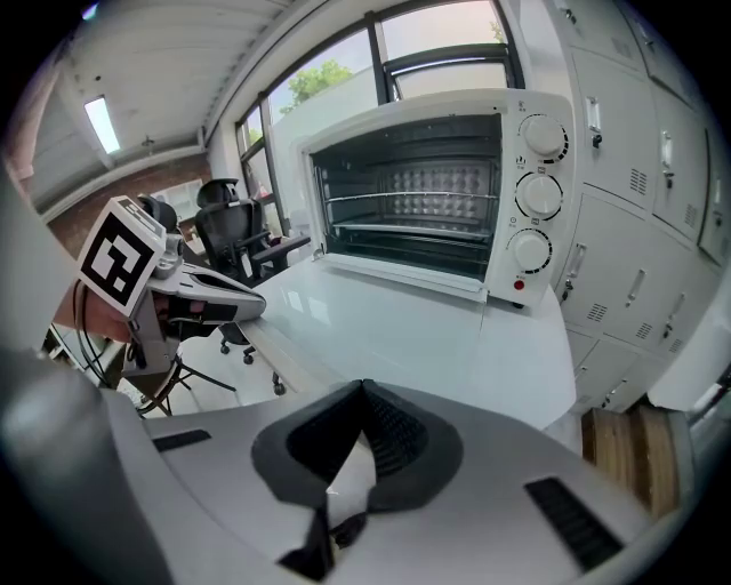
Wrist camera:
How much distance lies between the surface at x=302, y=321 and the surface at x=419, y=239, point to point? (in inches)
9.7 in

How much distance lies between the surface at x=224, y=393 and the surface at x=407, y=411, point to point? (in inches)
50.2 in

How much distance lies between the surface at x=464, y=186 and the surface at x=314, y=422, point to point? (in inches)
19.4 in

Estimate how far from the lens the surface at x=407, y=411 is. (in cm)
7.0 cm

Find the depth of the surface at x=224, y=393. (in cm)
80.7 cm

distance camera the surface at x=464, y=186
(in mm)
339 mm

